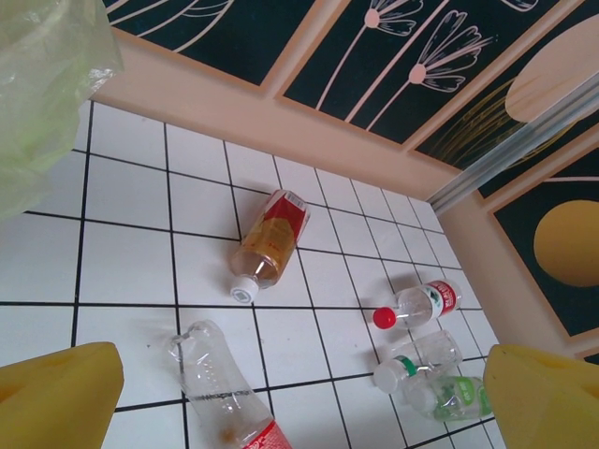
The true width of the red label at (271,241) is 6 cm.
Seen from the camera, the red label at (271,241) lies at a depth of 47 cm.
